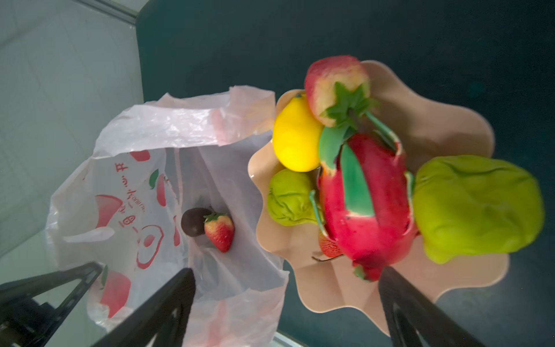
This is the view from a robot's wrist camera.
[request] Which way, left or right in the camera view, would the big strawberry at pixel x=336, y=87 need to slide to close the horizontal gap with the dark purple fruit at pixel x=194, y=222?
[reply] left
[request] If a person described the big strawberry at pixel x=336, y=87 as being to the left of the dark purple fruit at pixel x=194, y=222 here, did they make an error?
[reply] yes
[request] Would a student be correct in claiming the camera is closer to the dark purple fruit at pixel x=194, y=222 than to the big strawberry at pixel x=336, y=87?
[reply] no
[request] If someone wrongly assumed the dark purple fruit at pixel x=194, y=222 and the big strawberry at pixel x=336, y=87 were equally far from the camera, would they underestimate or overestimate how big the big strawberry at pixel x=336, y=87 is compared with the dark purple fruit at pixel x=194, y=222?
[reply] overestimate
